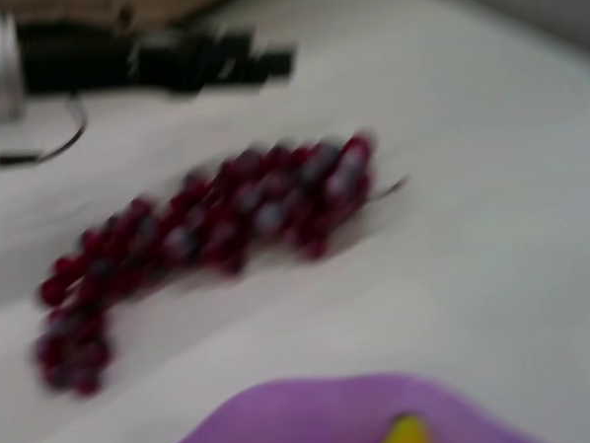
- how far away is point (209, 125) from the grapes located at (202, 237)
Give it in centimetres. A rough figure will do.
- They're about 19 centimetres apart.
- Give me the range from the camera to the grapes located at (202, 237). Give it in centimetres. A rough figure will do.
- Looks like 41 centimetres.
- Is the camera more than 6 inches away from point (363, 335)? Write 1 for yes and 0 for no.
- 1
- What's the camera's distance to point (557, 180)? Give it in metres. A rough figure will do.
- Its depth is about 0.46 metres.
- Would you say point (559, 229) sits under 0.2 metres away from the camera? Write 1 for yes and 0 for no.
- 0
